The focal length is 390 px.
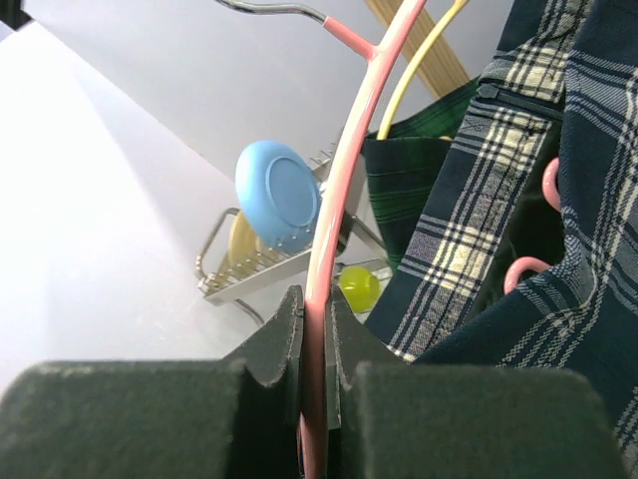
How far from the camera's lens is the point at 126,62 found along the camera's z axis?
841 millimetres

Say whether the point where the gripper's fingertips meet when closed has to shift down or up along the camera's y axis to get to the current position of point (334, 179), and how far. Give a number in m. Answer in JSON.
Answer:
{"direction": "up", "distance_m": 0.039}

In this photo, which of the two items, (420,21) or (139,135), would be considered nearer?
(420,21)

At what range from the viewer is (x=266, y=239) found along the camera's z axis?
611 mm

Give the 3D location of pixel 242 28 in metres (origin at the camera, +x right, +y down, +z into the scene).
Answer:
(-0.137, -0.385, 0.694)

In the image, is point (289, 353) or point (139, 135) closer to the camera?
point (289, 353)

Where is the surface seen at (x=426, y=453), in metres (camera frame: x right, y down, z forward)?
(0.008, 0.016, 0.030)

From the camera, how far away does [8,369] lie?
703mm

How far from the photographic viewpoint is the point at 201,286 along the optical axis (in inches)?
30.52

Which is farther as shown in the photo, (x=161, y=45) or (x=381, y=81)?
(x=161, y=45)

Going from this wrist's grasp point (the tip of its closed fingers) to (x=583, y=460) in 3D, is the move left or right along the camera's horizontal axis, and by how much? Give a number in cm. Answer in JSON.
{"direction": "right", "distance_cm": 2.1}

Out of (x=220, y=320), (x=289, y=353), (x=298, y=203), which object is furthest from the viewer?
(x=220, y=320)

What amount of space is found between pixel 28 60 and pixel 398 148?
33.49 inches

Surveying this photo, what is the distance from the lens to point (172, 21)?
2.375ft

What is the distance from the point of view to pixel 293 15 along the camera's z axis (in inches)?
25.51

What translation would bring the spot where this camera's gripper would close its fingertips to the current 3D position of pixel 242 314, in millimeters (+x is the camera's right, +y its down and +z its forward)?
(-197, 164, 865)

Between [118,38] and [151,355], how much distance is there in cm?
67.2

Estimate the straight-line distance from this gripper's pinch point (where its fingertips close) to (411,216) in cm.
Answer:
32.1

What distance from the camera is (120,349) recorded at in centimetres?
81.9

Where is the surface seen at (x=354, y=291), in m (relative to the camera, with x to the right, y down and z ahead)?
(0.078, 0.107, 0.877)

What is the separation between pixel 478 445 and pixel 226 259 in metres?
0.814

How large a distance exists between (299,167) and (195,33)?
33.1cm

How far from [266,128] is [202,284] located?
369 mm

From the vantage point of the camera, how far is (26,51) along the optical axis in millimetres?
809

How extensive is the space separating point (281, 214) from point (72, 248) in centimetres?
48.8

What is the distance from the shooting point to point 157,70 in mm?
835

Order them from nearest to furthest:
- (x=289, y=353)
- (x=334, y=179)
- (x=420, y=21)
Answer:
(x=289, y=353) < (x=334, y=179) < (x=420, y=21)
